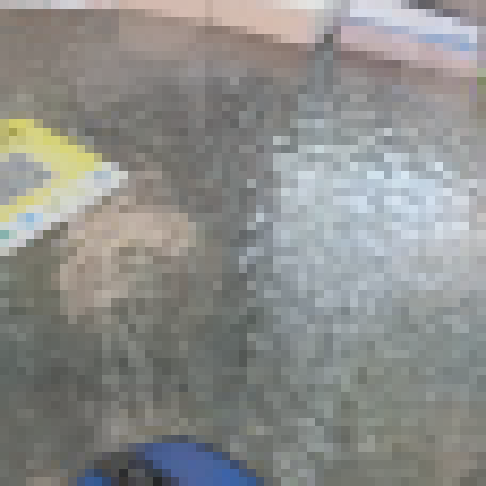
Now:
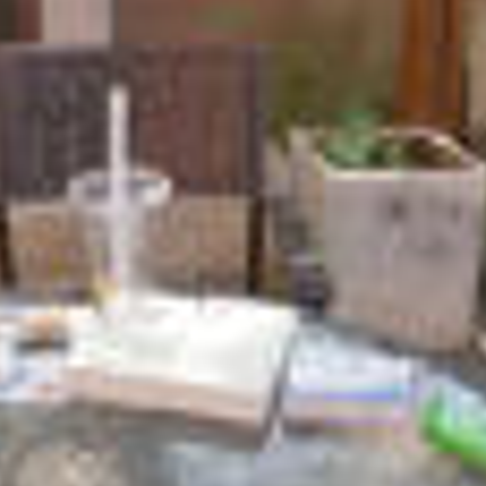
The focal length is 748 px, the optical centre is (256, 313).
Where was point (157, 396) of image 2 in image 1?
[207, 8]
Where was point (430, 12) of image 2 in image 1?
out of view
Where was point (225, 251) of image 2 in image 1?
hidden
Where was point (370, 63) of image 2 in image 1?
out of view
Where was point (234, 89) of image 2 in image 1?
out of view
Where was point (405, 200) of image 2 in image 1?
out of view
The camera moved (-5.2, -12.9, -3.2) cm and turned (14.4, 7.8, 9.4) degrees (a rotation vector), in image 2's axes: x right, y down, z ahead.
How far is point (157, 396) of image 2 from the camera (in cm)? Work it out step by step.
Same point in image 1: (207, 8)
Lens distortion: too large to triangulate
Estimated depth ~ 53.6 cm
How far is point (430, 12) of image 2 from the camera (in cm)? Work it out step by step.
Same point in image 1: out of view, so can't triangulate
Estimated depth ~ 208.6 cm
